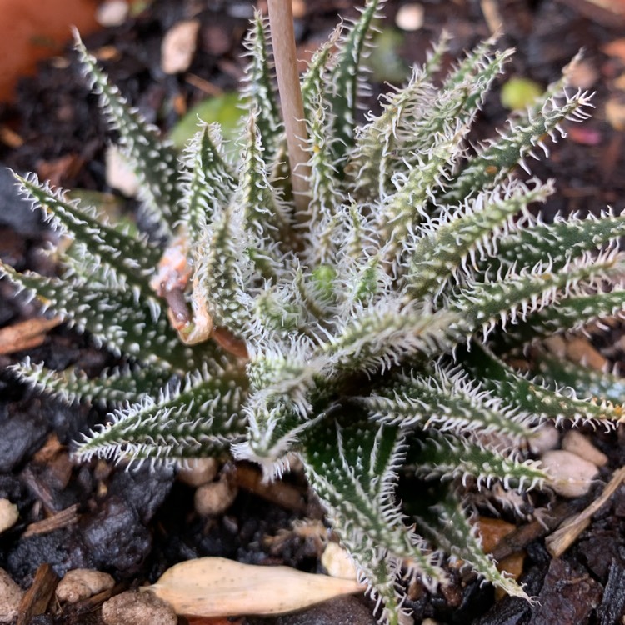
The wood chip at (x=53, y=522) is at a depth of 16 cm.
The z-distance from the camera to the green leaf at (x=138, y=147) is 16 cm.
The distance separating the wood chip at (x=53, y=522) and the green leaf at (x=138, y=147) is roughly 6 cm.
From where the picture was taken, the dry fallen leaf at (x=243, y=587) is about 15 cm away.
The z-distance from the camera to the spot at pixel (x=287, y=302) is 14 cm.
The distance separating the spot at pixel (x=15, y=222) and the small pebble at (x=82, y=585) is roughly 7 cm.
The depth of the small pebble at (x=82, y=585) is 15 cm.
